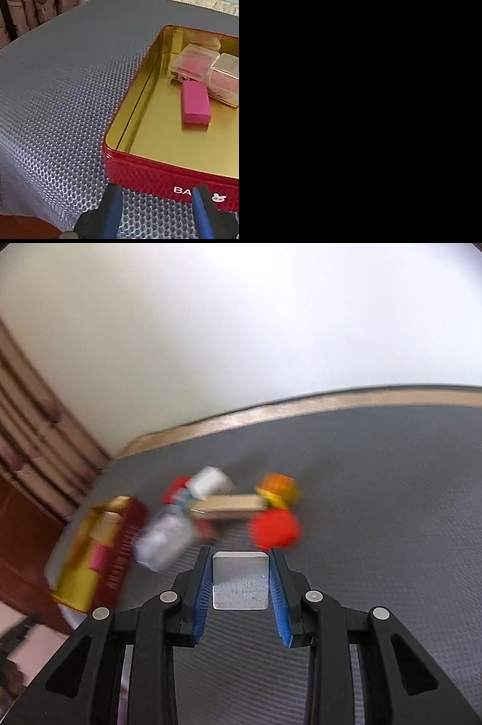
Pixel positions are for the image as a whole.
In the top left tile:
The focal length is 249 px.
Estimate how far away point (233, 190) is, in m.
0.182
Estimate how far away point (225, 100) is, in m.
0.305
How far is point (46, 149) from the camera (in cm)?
25.6
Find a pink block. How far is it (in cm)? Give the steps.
Position in the image: (193, 108)
Edges: (181, 104), (209, 103)
Size in pixels = sqrt((209 - 181)^2 + (104 - 103)^2) = 28 px
Real size ≈ 3.3 cm
Depth = focal length * real size / size in pixels = 249 * 3.3 / 28 = 29.3 cm
